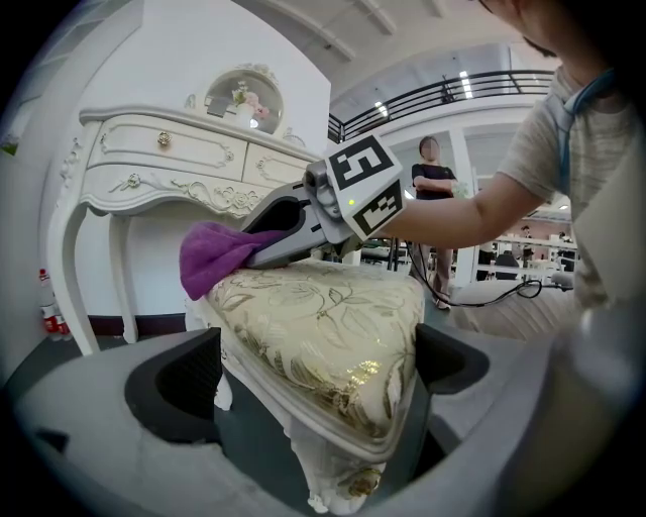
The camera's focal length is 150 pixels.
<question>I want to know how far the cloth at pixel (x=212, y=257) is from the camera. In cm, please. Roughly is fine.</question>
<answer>13 centimetres</answer>
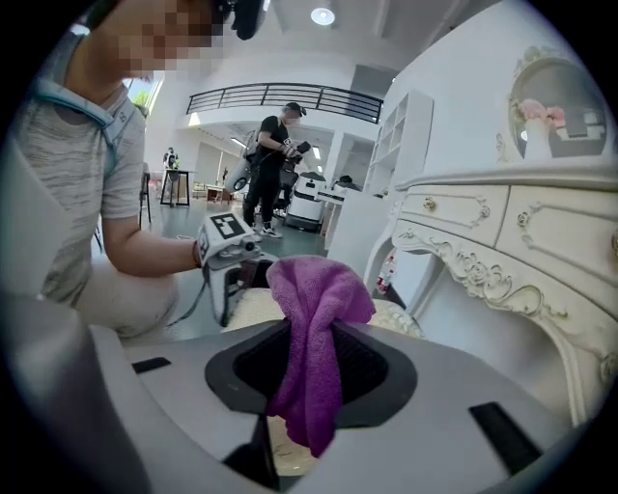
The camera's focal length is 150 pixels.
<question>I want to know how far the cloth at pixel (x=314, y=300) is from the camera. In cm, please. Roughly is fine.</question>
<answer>11 centimetres</answer>
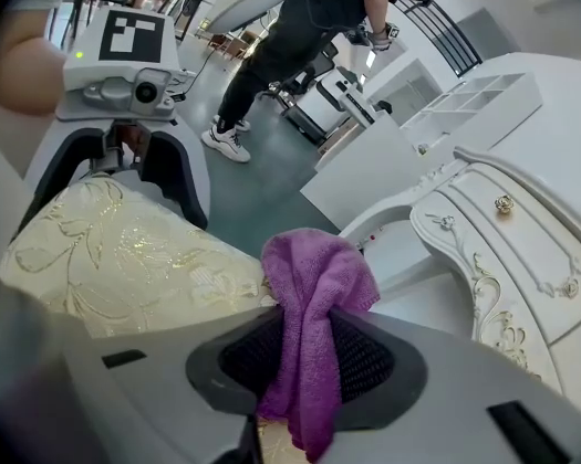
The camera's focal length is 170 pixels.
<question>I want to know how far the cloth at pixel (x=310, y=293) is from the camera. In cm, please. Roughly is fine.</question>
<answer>11 centimetres</answer>
